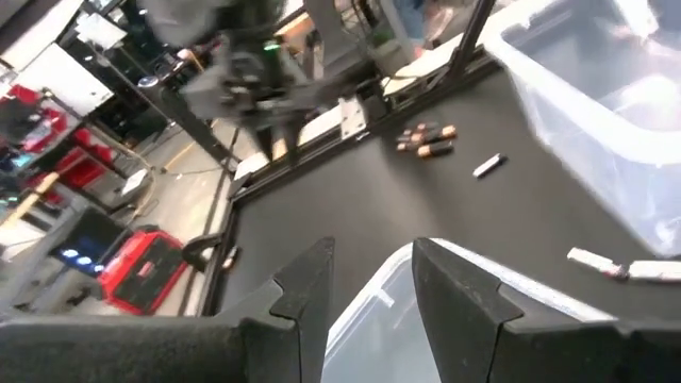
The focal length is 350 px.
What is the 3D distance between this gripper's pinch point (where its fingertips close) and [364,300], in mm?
126

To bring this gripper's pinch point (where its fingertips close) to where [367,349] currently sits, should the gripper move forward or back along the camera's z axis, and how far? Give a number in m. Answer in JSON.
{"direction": "forward", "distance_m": 0.123}

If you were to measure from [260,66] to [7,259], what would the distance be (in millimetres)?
4016

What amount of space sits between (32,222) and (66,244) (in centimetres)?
66.6

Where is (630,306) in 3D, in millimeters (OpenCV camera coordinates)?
(229, 90, 272)

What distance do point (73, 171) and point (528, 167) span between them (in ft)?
16.12

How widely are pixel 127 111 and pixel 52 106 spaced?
2.526 feet

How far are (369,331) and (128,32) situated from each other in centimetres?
449.4

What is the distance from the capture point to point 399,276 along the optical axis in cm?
23.0

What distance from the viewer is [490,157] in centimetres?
45.8

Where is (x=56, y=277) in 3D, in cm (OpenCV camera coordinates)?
(-255.6, 73.6, 303.4)

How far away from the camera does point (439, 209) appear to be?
447mm

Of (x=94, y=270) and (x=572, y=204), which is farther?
(x=94, y=270)

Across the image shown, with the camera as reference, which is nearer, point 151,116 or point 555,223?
point 555,223

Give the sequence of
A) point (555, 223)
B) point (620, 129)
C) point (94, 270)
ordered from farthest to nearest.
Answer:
point (94, 270)
point (555, 223)
point (620, 129)

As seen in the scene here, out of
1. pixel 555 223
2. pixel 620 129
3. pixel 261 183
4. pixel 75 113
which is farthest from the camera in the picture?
pixel 75 113

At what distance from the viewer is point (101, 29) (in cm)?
354.9

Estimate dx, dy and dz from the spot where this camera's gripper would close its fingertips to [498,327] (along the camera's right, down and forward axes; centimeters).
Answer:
(1.6, 0.4, -5.1)

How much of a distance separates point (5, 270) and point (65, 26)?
2539mm

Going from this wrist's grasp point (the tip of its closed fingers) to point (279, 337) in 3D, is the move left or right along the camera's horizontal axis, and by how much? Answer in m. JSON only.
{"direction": "left", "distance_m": 0.019}

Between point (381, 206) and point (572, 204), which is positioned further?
point (381, 206)

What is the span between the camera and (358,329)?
22.6cm

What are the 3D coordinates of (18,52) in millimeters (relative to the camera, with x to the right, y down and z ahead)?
(-3367, -1469, 3538)

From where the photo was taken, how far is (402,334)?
24.4cm

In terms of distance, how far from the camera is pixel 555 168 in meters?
0.39

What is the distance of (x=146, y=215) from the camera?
358.6 cm

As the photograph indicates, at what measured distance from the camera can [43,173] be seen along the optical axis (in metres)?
3.38
